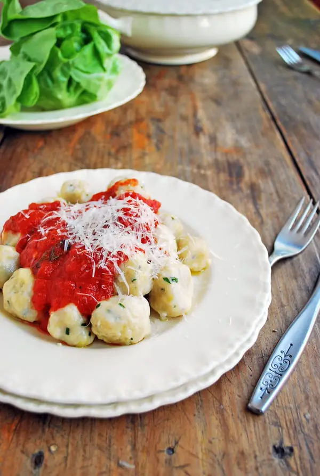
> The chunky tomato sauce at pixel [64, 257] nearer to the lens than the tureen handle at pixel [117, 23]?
yep
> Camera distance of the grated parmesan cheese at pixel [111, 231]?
582 millimeters
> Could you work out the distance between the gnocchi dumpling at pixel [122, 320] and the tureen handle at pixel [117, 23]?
542 millimeters
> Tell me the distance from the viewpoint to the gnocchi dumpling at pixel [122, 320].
532 millimeters
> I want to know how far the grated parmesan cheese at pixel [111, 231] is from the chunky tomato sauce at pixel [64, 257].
42 millimeters
